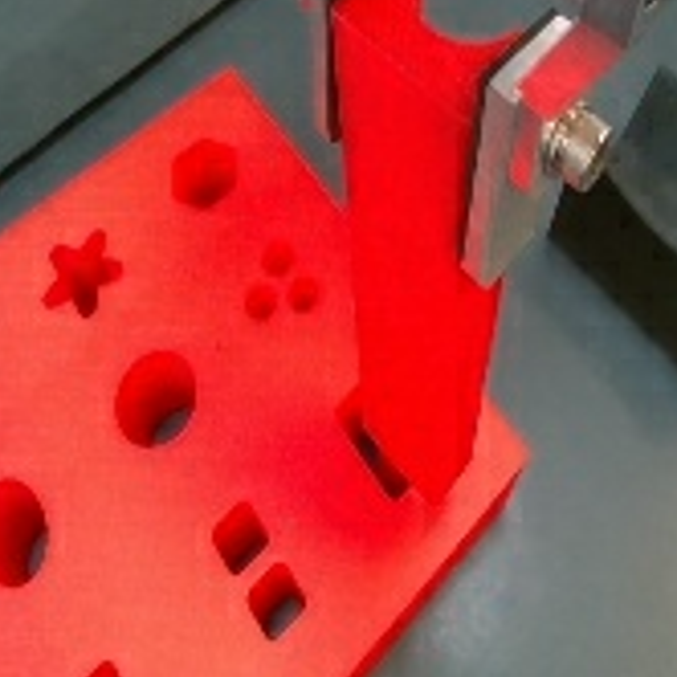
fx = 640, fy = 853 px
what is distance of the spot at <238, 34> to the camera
Approximately 0.437 m.

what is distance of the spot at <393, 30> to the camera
Approximately 0.126 m.

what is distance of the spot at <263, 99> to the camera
Approximately 0.412 m.

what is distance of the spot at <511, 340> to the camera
Approximately 0.344 m.

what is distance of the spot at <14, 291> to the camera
Approximately 0.306 m.

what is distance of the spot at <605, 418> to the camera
Approximately 0.327 m.

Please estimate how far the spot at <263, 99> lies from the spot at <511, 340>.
About 0.197 m, straight-line.

